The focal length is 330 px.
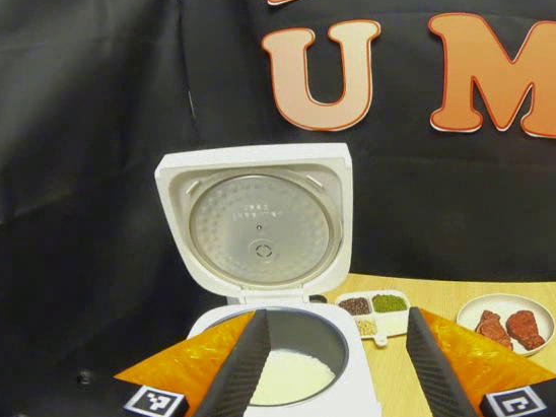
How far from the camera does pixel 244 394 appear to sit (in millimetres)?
110

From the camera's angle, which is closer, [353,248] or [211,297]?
[353,248]

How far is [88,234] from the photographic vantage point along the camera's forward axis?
68.3cm

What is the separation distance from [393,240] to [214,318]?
52.5 cm

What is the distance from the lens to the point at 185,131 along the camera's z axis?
0.990m

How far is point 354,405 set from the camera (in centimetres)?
25.6

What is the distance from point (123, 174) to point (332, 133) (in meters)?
0.556

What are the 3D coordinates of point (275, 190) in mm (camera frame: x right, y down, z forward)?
(-3, -24, 374)

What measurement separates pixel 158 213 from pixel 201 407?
0.891 meters

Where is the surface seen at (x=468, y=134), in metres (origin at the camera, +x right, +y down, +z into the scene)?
(0.408, -0.180, 0.597)

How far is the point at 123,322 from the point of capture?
75.9 centimetres

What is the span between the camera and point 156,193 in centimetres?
89.6

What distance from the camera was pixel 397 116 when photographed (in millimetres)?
670

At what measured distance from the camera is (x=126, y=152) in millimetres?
785

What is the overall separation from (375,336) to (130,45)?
0.986m

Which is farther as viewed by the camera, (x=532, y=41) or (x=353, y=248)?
(x=353, y=248)

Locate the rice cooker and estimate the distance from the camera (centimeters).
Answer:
[306,414], 25.5 centimeters

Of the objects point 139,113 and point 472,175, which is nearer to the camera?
point 472,175
